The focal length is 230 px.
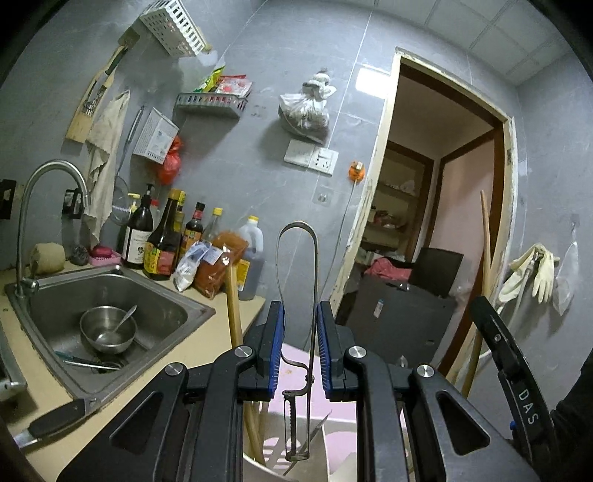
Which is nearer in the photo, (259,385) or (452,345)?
(259,385)

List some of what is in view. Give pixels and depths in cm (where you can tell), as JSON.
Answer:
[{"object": "white rack", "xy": [174, 26]}, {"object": "black-handled knife", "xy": [55, 415]}, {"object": "wooden stick", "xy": [233, 307], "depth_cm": 12.6}, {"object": "pink container", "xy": [341, 411]}, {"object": "doorway", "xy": [444, 222], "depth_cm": 156.1}, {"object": "steel sink", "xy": [192, 305], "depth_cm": 50.1}]

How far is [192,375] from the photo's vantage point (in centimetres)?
6.6

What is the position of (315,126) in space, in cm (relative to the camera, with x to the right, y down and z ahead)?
(5.5, -39.5, 65.4)

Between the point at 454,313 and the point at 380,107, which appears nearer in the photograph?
the point at 380,107

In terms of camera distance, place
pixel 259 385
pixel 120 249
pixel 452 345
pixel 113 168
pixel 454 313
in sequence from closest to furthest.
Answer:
pixel 259 385 → pixel 113 168 → pixel 120 249 → pixel 452 345 → pixel 454 313

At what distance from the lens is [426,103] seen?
1363 millimetres

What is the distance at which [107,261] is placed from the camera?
0.49m

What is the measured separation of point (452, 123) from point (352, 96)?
145.2 cm

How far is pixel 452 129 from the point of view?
4.884ft

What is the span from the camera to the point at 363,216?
75.4cm

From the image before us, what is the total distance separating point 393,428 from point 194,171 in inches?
34.71

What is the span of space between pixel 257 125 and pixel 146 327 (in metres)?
0.75

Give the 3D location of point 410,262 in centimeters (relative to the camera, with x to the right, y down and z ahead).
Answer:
(100.1, 11.6, 185.8)

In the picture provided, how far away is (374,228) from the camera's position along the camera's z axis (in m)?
2.02

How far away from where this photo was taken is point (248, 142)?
2.404ft

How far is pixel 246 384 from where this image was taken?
0.07 meters

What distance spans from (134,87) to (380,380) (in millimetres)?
809
